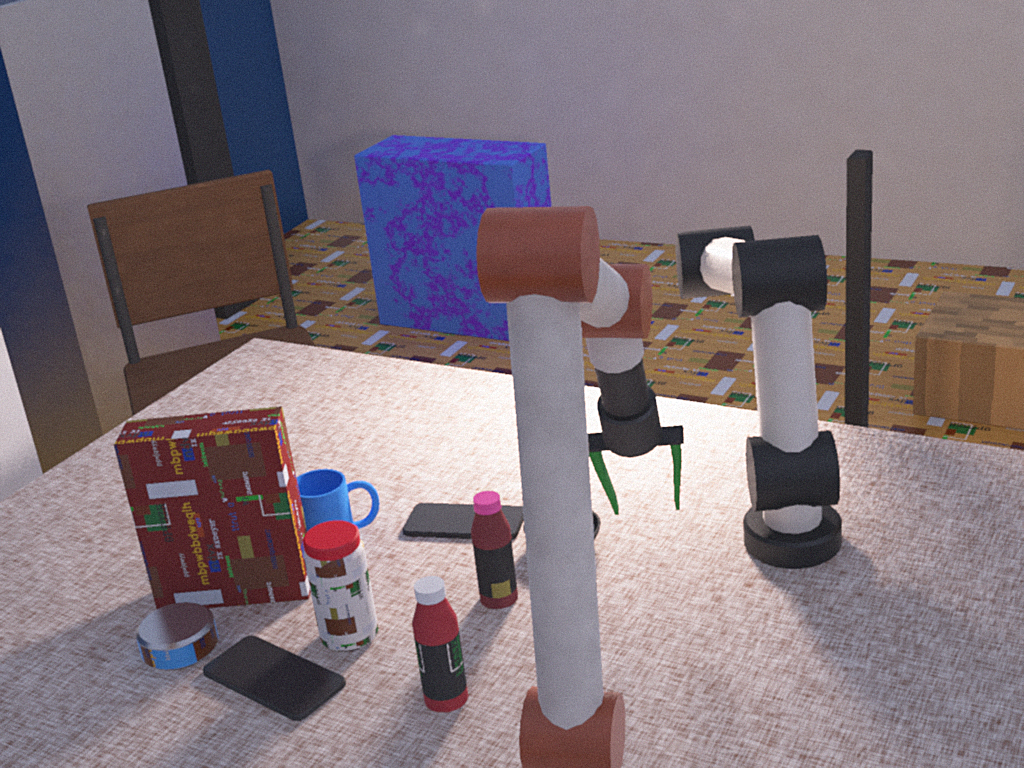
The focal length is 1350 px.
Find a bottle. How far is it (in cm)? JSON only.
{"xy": [493, 552], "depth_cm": 146.6}
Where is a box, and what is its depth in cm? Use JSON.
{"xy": [216, 507], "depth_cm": 149.7}
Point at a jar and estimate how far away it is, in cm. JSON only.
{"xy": [340, 585], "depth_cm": 141.3}
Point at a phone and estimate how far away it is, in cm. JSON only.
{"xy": [274, 677], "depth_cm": 141.5}
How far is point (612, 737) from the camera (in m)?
1.09
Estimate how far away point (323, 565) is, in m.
1.40
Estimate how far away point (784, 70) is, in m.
4.37
